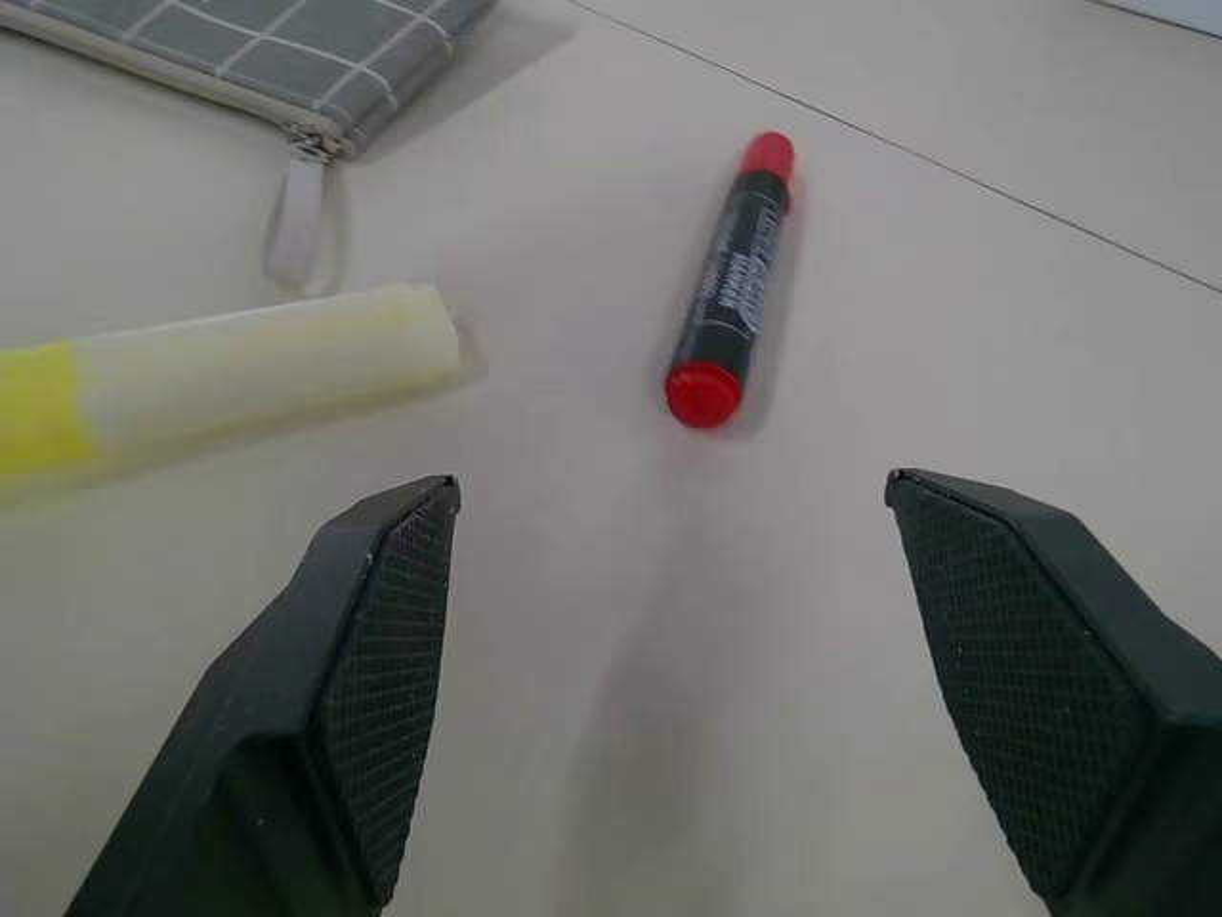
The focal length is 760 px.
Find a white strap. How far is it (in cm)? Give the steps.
Position in the image: (294, 230)
Edge pixels: (271, 217), (321, 227)
Apparent size = sqrt((321 - 271)**2 + (227 - 217)**2) = 51 px
Actual size ~ 1.5 cm
Distance = focal length * actual size / apparent size = 760 * 1.5 / 51 = 22.4 cm
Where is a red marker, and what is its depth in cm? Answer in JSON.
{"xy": [707, 381], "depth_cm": 17.5}
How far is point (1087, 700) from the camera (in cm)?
6.2
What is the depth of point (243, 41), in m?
0.241
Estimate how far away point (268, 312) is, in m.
0.168
